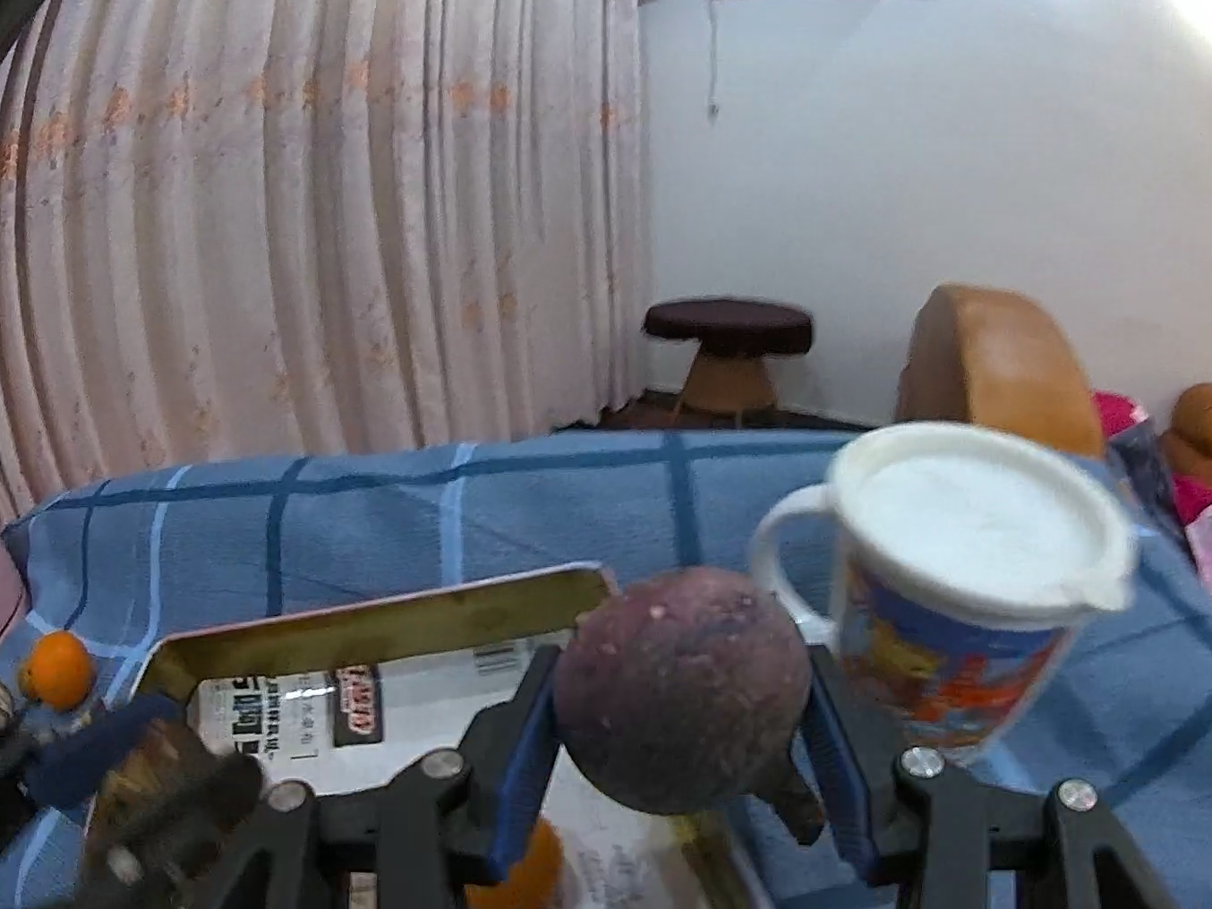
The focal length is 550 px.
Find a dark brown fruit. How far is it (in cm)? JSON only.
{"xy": [682, 685], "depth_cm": 8.5}
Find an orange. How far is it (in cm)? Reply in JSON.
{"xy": [507, 908], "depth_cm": 11.3}
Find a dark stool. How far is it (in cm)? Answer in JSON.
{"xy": [737, 334], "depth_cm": 177.7}
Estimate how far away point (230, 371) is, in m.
0.860
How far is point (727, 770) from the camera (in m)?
0.085
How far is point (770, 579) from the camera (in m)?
0.210
